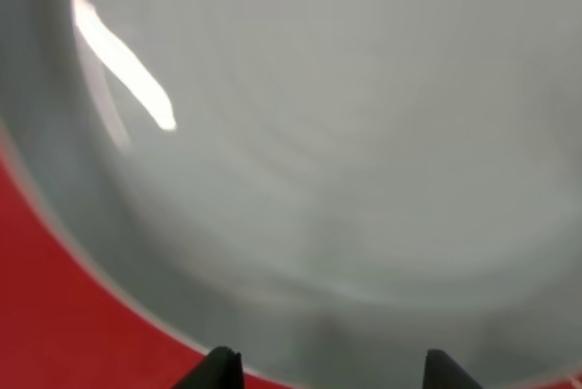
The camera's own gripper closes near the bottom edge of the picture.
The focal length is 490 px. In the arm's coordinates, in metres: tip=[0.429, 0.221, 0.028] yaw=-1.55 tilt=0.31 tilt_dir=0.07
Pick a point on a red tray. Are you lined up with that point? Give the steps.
Red tray: pixel (9, 367)
Where the gripper would land: (328, 313)
Offset right in the picture ≈ -0.088 m
Offset up in the picture ≈ -0.017 m
Picture right, in the arm's axes = (cos(yaw), sin(yaw)) = (cos(-1.55), sin(-1.55)) = (0.021, -1.000)
Picture up, in the arm's axes = (-sin(yaw), cos(yaw)) = (1.000, 0.021)
Move = offset right × picture right + offset up × picture up = -0.088 × (0.021, -1.000) + (-0.017) × (1.000, 0.021) = (-0.019, 0.088) m
Target = tip + move = (0.429, 0.221) + (-0.019, 0.088) = (0.410, 0.309) m
Length of the move = √((-0.019)² + 0.088²) = 0.090 m
Lined up (within 0.02 m)? 0.090 ≥ 0.02, so no
